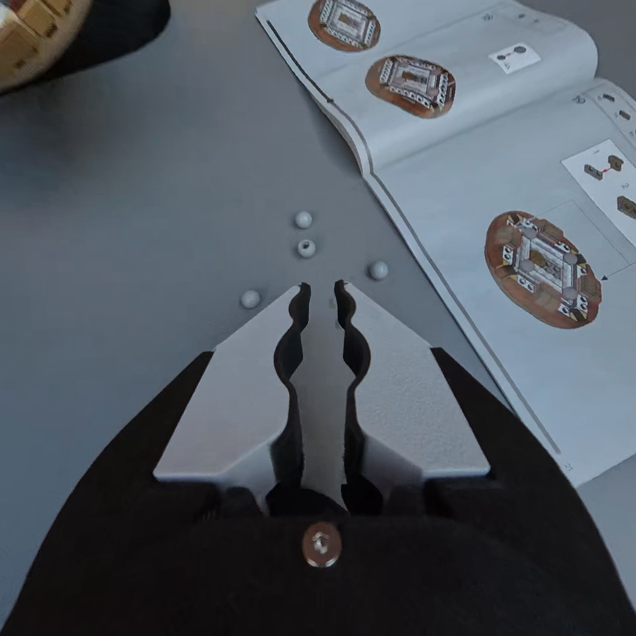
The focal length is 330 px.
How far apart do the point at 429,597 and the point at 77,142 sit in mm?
312

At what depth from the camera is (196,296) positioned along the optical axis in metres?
0.19

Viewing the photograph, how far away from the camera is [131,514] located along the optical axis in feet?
0.20

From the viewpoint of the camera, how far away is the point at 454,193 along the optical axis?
197 millimetres

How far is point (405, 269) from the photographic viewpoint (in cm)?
18.6

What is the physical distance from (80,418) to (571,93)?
0.35m

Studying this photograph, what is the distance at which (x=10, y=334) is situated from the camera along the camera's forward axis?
194 millimetres

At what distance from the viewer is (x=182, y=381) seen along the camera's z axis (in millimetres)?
86

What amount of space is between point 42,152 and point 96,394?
0.602ft

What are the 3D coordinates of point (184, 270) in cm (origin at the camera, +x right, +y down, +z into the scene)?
(-7.8, -2.8, 19.8)

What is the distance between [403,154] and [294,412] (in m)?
0.19

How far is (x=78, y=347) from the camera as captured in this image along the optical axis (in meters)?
0.19

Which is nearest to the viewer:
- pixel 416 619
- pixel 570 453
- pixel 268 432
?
pixel 416 619

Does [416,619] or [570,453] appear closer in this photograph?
[416,619]

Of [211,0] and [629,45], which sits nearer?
[629,45]

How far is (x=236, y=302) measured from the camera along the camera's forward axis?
18.9 centimetres

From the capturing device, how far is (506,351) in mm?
166

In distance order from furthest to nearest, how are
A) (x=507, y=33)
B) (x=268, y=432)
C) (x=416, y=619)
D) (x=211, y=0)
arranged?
(x=211, y=0) → (x=507, y=33) → (x=268, y=432) → (x=416, y=619)

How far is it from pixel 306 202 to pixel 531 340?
0.488 feet

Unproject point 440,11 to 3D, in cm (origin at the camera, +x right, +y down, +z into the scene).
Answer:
(9.5, -23.6, 24.9)

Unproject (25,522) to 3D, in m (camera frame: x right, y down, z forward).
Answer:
(-0.137, 0.096, 0.162)

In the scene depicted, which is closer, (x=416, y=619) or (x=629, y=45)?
(x=416, y=619)

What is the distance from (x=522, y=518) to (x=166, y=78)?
32.6cm
